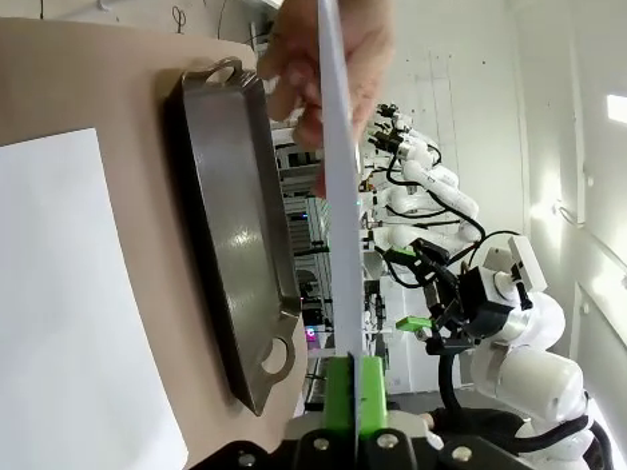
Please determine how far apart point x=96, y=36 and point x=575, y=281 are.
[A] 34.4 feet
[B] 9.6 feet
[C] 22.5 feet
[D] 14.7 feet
D
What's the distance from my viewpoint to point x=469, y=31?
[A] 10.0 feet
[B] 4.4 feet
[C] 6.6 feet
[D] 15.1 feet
D
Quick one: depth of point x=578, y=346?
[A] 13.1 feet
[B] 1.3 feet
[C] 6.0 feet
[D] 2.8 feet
A
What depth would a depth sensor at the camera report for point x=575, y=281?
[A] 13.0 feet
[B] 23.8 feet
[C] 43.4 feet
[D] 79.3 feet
A
